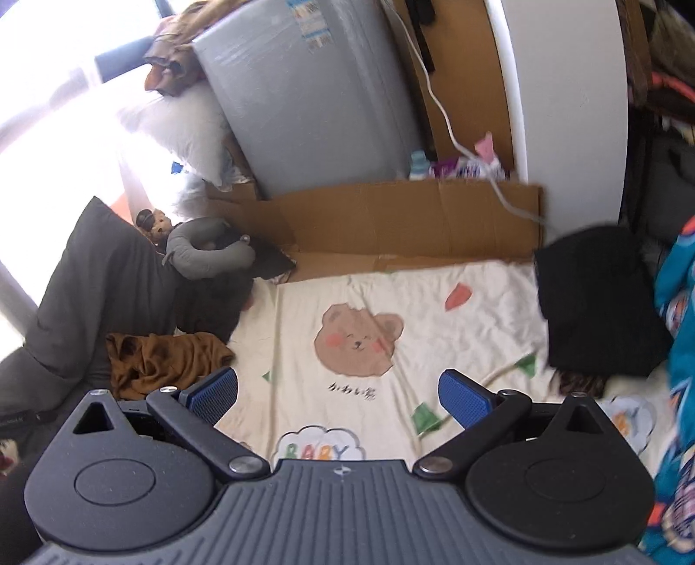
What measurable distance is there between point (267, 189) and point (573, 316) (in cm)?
87.4

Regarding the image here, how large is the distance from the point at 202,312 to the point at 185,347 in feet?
0.37

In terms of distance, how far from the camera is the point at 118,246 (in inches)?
29.77

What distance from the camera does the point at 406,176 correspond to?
79.6 cm

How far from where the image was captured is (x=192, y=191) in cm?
88.7

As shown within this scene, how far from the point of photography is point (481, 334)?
0.60 m

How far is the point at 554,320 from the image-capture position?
1.579 feet

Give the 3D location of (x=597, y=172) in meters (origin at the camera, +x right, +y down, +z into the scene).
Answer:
(0.513, -0.252, 0.471)

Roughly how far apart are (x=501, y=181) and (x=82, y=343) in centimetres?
109.8

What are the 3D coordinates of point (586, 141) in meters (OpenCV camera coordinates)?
(0.466, -0.300, 0.438)

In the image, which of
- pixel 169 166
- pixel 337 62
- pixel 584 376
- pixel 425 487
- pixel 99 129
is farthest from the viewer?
pixel 169 166

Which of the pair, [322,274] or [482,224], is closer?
[482,224]

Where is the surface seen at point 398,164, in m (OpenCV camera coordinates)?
(0.136, -0.336, 0.767)

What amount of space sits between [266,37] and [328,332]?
0.73 metres

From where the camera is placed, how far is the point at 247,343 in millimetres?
797

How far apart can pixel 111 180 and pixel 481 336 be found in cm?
111.9

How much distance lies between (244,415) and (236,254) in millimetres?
475

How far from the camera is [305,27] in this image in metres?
0.53

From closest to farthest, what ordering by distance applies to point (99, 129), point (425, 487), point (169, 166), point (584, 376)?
point (425, 487) < point (584, 376) < point (99, 129) < point (169, 166)

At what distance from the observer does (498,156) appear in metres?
0.80

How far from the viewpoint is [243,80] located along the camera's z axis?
2.233 feet

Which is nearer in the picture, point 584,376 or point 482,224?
point 584,376

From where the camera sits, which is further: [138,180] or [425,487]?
[138,180]
